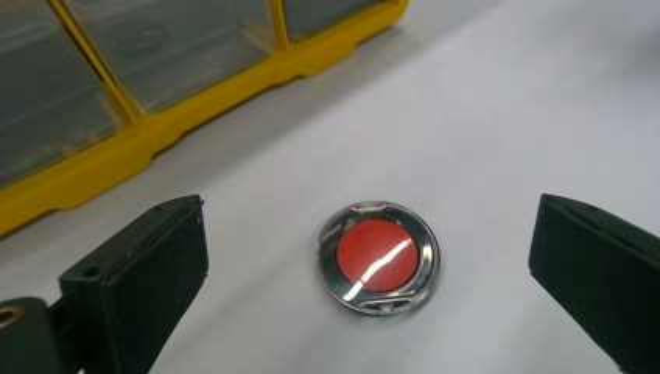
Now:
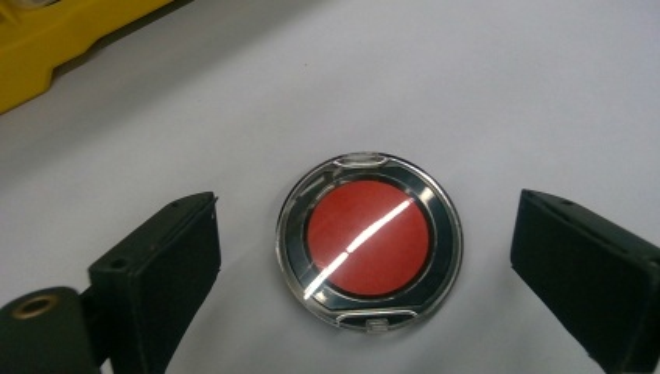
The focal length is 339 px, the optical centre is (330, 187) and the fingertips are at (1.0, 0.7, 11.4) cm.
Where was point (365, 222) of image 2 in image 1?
[375, 245]
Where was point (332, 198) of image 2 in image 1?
[352, 231]
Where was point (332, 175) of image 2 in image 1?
[351, 216]
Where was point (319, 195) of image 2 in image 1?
[343, 230]
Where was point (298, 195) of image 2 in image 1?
[329, 231]
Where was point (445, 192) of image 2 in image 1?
[427, 225]
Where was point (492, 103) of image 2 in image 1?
[457, 167]
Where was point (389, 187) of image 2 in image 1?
[390, 223]
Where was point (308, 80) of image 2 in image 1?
[330, 156]
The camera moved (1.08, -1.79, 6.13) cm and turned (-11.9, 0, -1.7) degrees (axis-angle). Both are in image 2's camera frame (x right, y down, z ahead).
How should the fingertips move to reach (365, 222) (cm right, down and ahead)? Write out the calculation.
In image 1: (375, 245)
Lens distortion: small
Corrected for the turn = (375, 245) rotated by (11.9, 0, 1.7) degrees = (374, 175)
Shift in y = 175 - 222 = -47 px
Pixels from centre = 175 - 187 = -12 px
Depth = (focal length × move down - pixels from centre × move ahead) / shift = (339 × (-1.79) - (-12) × 6.13) / (-47) = (-606.81 - (-73.56)) / (-47) = -533.25 / (-47) = 11.3 cm
Right of the camera = (x - centre x) × depth / focal length = (365 - 330) × 11.3 / 339 = 1.2 cm
Down from the camera = (y - centre y) × depth / focal length = (222 - 187) × 11.3 / 339 = 1.2 cm
Offset = (right, down, depth) - fingertips = (1.2, 1.2, 11.3) - (1.0, 0.7, 11.4) = (0.2, 0.5, -0.1) cm
Between the fingers? yes
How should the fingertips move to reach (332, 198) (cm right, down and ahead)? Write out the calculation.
In image 1: (352, 231)
Lens distortion: small
Corrected for the turn = (352, 231) rotated by (11.9, 0, 1.7) degrees = (352, 161)
Shift in y = 161 - 198 = -37 px
Pixels from centre = 161 - 187 = -26 px
Depth = (focal length × move down - pixels from centre × move ahead) / shift = (339 × (-1.79) - (-26) × 6.13) / (-37) = (-606.81 - (-159.38)) / (-37) = -447.43 / (-37) = 12.1 cm
Right of the camera = (x - centre x) × depth / focal length = (332 - 330) × 12.1 / 339 = 0.1 cm
Down from the camera = (y - centre y) × depth / focal length = (198 - 187) × 12.1 / 339 = 0.4 cm
Offset = (right, down, depth) - fingertips = (0.1, 0.4, 12.1) - (1.0, 0.7, 11.4) = (-0.9, -0.3, 0.7) cm
Between the fingers? maybe
